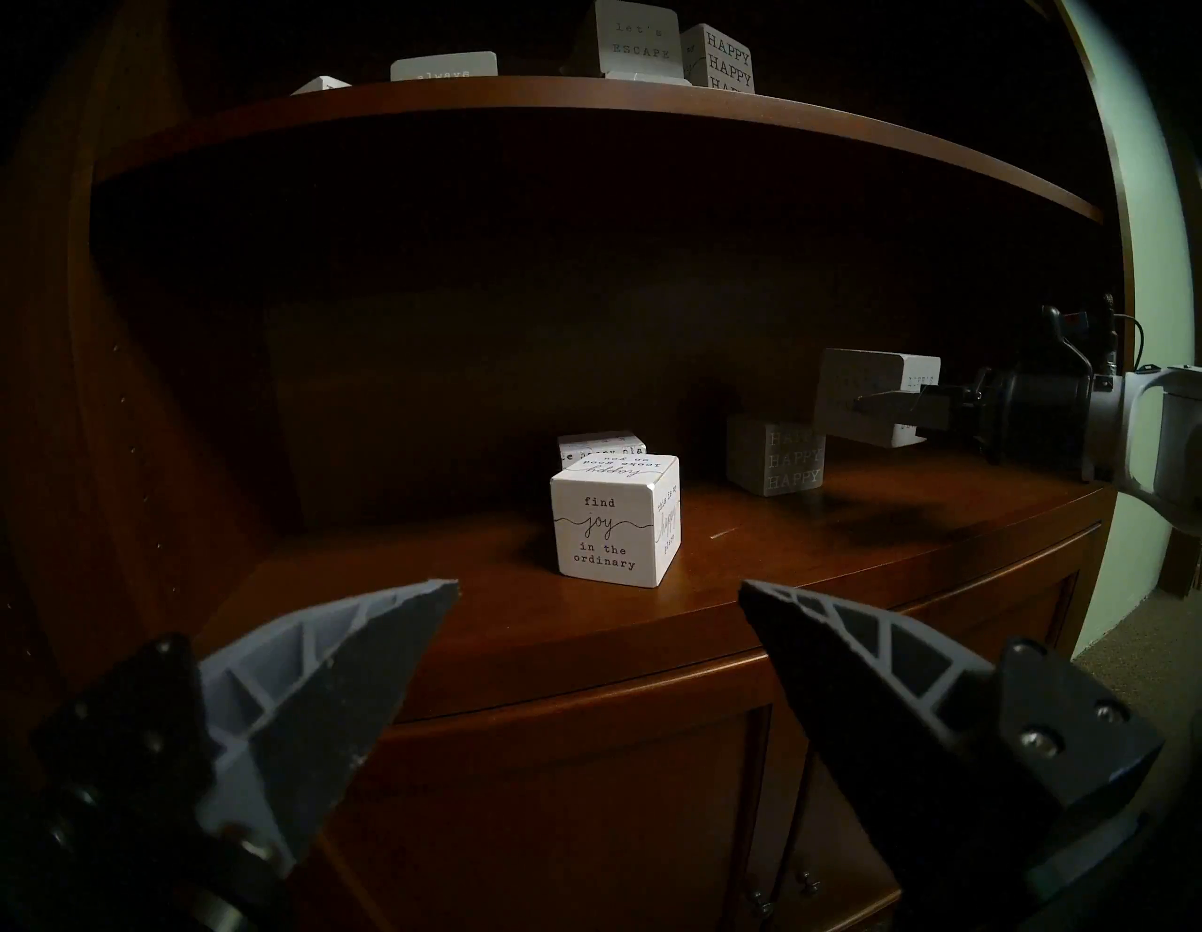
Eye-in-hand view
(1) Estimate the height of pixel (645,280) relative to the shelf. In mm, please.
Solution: 234
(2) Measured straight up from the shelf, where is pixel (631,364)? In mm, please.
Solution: 138
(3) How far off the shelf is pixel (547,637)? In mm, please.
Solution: 0
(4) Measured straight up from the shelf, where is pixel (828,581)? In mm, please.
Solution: 0
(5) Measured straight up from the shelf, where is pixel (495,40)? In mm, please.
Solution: 502
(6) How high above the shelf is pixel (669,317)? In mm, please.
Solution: 190
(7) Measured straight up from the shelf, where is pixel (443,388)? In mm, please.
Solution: 130
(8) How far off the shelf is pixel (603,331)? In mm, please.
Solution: 178
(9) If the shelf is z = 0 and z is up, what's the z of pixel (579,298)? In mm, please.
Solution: 216
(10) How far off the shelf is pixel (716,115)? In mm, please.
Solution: 289
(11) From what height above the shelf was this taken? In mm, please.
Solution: 166
